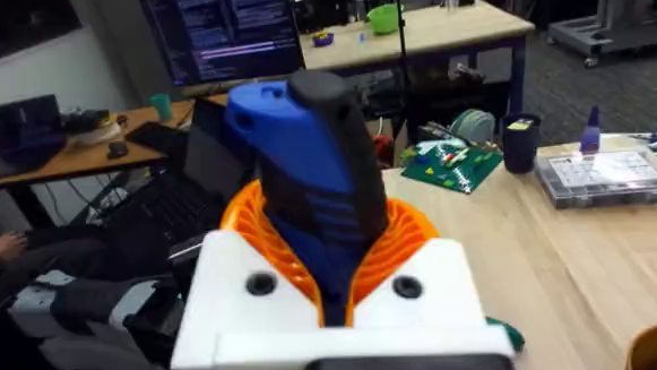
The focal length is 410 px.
**How far into the scene is point column 650, row 342, counting from the camera? Use m. Leave out the unit.**
0.42

**Relative to the camera, is point column 562, row 115 nearer than point column 117, row 53?**
yes

**I need to know which of point column 158, row 74 and point column 195, row 231 is farther from the camera.**
point column 158, row 74

**Is point column 63, row 205 less than 1 m out from the lens?**
no

**Could you estimate how far point column 104, row 188 is from the camera? Use m. Leave out the unit.**
3.08

**Give the 3D distance separating point column 63, row 205 and point column 195, row 231. Use m. Leave out the unit.**
2.31

